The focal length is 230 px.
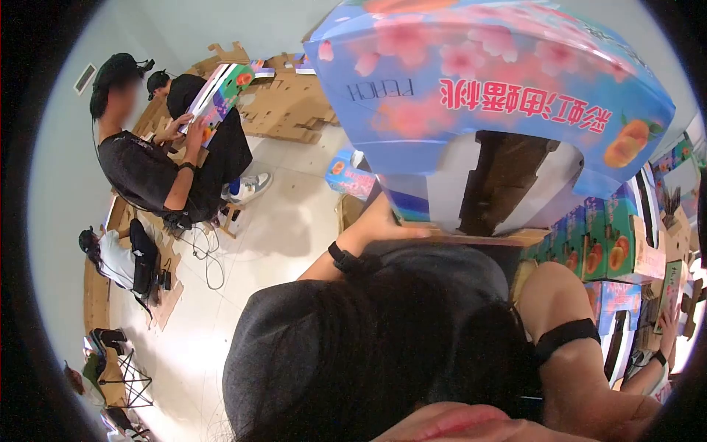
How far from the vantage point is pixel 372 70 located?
0.098 meters

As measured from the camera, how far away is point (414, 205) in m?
0.278

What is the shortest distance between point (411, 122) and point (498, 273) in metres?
0.403

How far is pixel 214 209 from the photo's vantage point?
0.834 m

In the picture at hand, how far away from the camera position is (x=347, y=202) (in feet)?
1.754

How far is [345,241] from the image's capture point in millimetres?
396

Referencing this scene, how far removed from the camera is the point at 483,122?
0.113 metres

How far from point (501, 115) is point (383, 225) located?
0.279 m

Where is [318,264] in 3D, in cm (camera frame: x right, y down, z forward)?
(-9.3, 8.1, 38.4)

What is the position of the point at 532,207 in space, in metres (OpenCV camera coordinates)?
(0.186, -0.013, 0.213)

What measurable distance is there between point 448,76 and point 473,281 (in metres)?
0.388

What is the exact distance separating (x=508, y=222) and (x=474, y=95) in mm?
231

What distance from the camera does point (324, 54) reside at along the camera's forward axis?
9.1 cm

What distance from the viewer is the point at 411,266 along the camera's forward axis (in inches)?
15.66

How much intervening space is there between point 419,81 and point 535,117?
0.072 meters

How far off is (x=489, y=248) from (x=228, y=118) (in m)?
1.087

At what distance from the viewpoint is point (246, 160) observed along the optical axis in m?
1.033

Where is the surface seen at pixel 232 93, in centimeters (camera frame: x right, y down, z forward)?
(-60.4, -54.4, 73.2)
